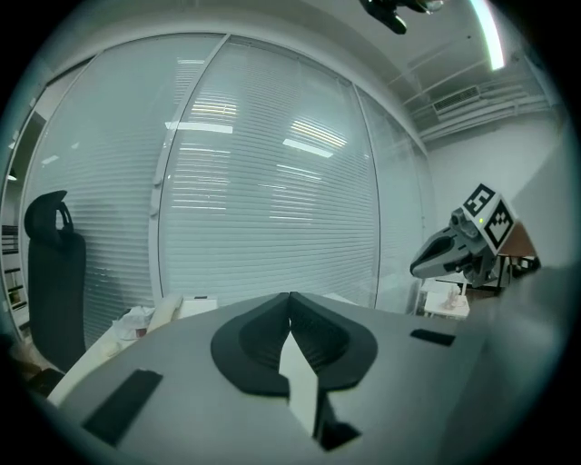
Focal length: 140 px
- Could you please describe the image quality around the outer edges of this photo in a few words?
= Dark, with curved fisheye distortion
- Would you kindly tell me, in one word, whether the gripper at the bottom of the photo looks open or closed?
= Closed
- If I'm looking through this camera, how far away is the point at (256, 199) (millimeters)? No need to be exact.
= 479
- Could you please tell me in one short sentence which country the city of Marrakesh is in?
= Marrakesh is in Morocco.
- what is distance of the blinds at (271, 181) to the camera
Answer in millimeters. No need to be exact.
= 506
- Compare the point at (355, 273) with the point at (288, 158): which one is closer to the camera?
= point at (288, 158)
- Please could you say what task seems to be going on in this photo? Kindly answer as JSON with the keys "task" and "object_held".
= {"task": "unclear", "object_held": null}
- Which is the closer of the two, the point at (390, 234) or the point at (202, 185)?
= point at (202, 185)
